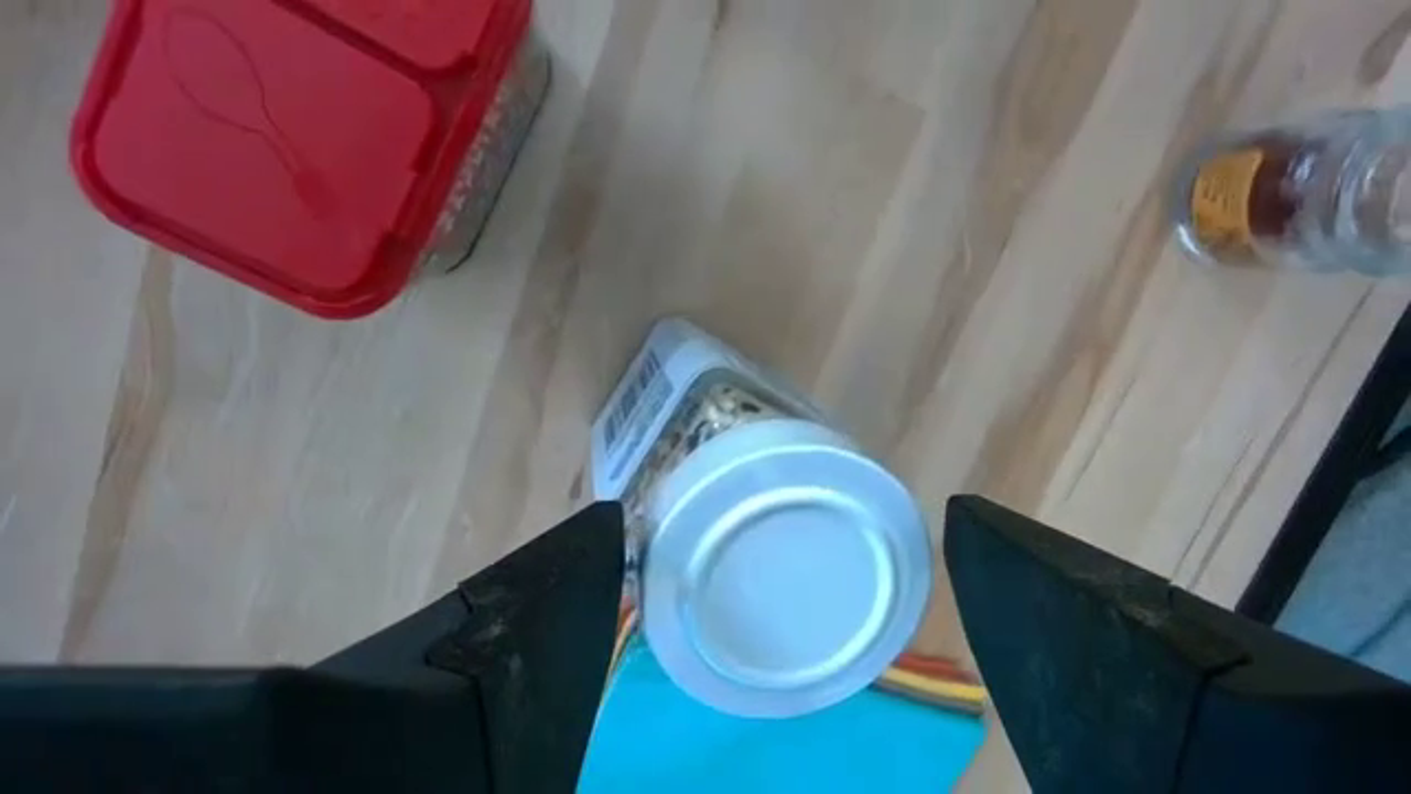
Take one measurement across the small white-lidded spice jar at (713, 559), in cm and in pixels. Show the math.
Physical span ≈ 3.8 cm
Opposite edges: (646, 635), (831, 428)
Span in pixels = √((831 − 646)² + (635 − 428)²) = 278 px
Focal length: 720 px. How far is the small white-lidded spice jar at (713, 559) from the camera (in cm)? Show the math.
Depth = focal length × physical span / span in pixels = 720 × 3.8 / 278 = 9.8 cm
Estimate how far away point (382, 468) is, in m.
0.198
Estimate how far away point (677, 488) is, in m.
0.100
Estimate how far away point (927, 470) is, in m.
0.227
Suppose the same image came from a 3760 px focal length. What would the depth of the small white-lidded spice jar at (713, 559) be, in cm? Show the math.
Depth = focal length × physical span / span in pixels = 3760 × 3.8 / 278 = 51.4 cm
